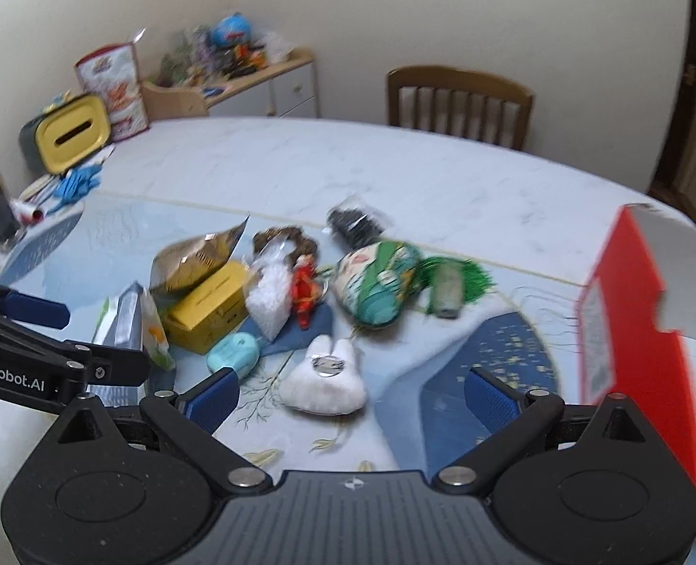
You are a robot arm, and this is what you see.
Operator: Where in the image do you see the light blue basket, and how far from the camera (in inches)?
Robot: No light blue basket in this image.
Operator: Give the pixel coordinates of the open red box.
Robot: [639, 330]
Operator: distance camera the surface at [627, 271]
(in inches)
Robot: Roughly 7.1 inches.
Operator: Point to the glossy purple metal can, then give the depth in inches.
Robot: No glossy purple metal can visible.
